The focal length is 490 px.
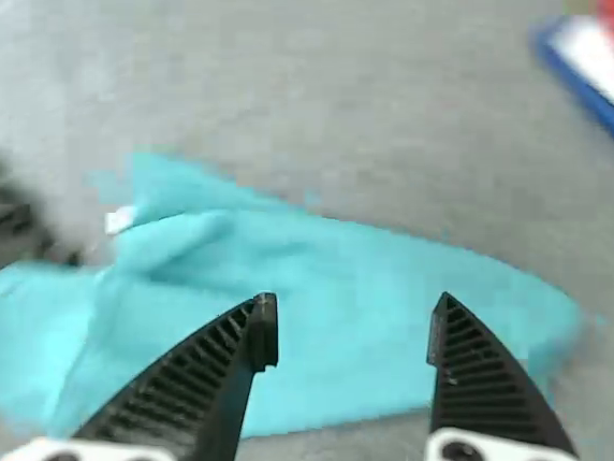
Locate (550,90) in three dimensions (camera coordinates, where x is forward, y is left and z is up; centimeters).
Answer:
(36.1, -17.8, 10.2)

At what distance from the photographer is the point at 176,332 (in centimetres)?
30.1

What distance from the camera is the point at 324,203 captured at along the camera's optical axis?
0.341 meters

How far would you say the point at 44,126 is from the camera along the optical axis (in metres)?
0.363

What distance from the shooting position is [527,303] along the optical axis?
1.008ft

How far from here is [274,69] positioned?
1.221ft

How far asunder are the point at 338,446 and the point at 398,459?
3.6 cm

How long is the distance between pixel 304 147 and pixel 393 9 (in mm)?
138

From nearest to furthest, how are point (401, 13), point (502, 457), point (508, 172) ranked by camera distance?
point (502, 457) → point (508, 172) → point (401, 13)

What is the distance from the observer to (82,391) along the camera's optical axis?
0.928 ft

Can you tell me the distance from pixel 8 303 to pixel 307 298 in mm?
184

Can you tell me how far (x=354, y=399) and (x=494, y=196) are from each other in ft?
0.543

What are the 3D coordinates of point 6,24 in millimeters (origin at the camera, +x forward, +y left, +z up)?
(389, 245, 168)

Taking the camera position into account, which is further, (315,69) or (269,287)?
(315,69)

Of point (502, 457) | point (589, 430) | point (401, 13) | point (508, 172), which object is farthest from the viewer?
point (401, 13)

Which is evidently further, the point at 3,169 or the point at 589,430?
the point at 3,169

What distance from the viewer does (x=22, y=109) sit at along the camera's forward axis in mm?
367

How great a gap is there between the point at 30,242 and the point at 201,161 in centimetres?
12.5

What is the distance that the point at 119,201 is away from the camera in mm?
345

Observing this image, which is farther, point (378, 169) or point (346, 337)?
point (378, 169)

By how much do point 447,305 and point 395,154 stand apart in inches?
9.43

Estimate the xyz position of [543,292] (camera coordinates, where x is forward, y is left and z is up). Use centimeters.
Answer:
(30.9, -14.6, -3.8)

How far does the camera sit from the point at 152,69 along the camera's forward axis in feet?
1.228
